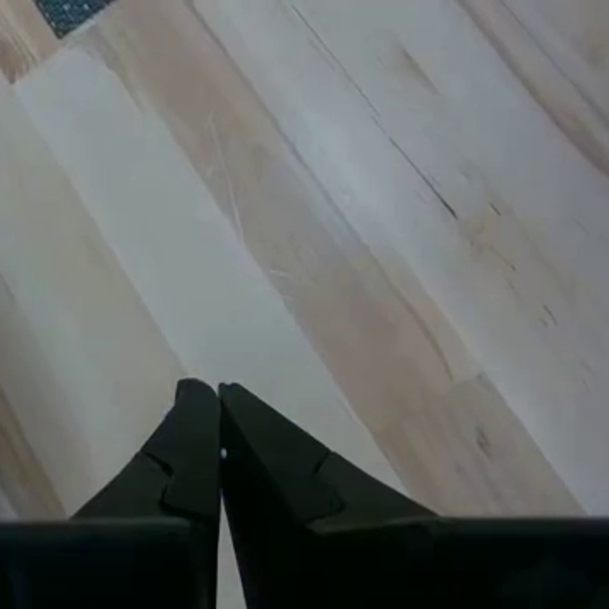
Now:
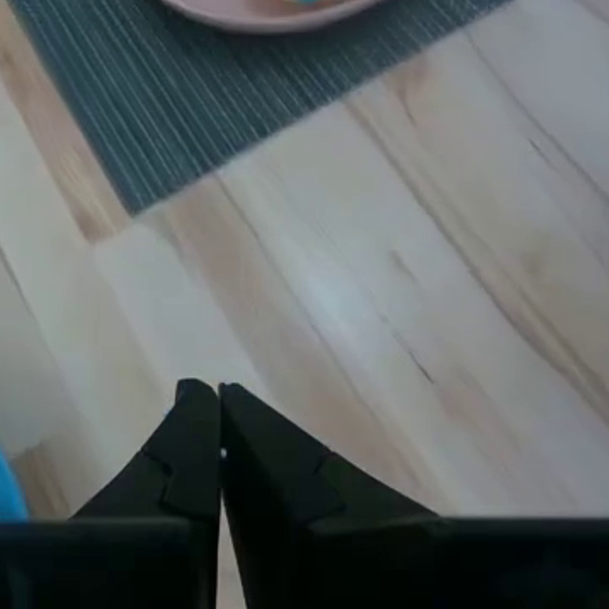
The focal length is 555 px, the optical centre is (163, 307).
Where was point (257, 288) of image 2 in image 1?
[225, 114]
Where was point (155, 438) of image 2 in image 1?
on the gripper
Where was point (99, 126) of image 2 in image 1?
out of view
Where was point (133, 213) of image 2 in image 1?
[61, 32]
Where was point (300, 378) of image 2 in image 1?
[284, 225]
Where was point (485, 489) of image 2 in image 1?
[523, 345]
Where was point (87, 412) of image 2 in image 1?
[22, 290]
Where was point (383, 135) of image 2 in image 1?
out of view
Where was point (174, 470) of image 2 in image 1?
on the gripper
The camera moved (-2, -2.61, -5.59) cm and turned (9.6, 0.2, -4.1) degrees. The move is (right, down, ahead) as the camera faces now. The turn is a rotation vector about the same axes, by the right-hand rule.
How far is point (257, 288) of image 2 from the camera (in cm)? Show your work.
Same point in image 1: (225, 114)
Lens distortion: small
Corrected for the turn = (225, 114) rotated by (-9.6, -0.2, 4.1) degrees = (230, 218)
Disparity in y = 218 − 288 = -70 px
Pixels from centre = 218 − 307 = -89 px
Depth = (focal length × move down − pixels from centre × move ahead) ÷ disparity = (555 × (-2.61) − (-89) × (-5.59)) ÷ (-70) = (-1448.55 − 497.51) ÷ (-70) = -1946.06 ÷ (-70) = 27.8 cm
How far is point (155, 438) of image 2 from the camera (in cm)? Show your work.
Same point in image 1: it moves with the camera, so can't triangulate
Depth by eye ≈ 8.0 cm
